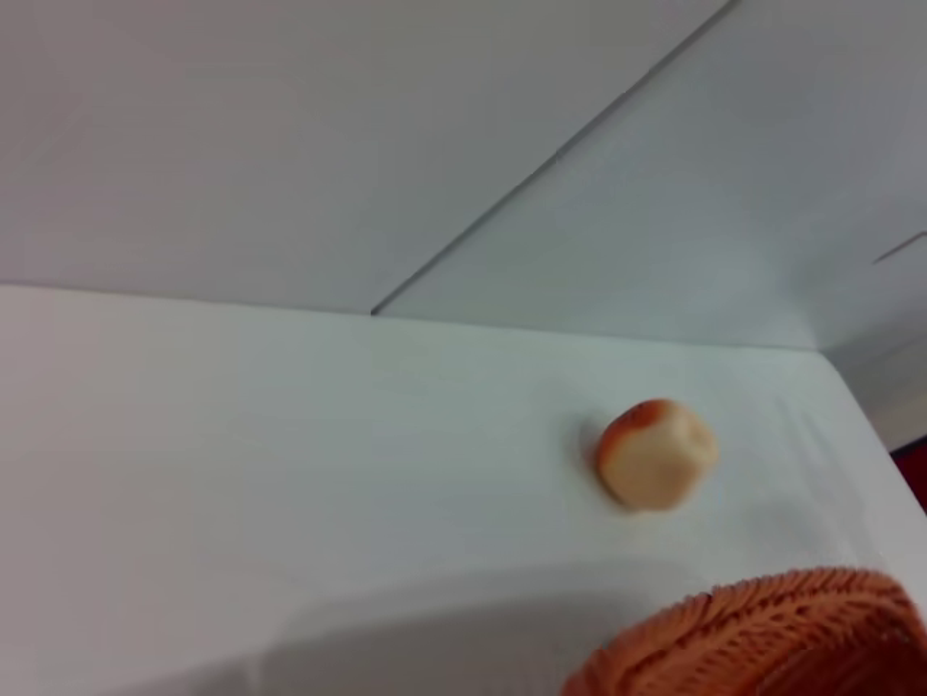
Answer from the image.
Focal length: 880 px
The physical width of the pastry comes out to 6.0cm.
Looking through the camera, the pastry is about 45.2cm away.
